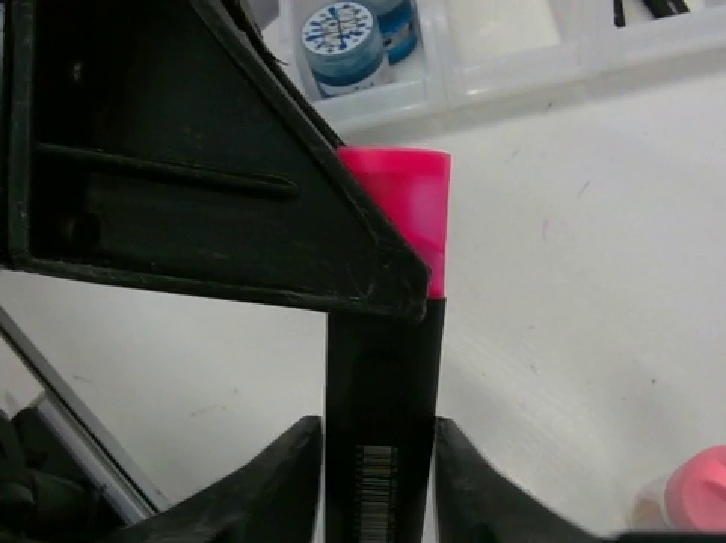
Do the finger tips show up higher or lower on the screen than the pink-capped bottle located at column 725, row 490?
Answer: higher
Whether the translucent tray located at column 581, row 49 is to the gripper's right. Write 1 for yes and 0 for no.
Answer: 1
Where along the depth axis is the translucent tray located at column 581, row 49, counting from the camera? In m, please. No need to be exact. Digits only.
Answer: 0.45
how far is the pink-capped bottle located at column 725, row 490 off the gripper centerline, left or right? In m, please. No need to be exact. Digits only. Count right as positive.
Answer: 0.14
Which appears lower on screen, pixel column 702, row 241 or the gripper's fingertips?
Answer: the gripper's fingertips
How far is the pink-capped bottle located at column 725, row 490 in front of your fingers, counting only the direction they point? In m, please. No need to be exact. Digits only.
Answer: 0.03
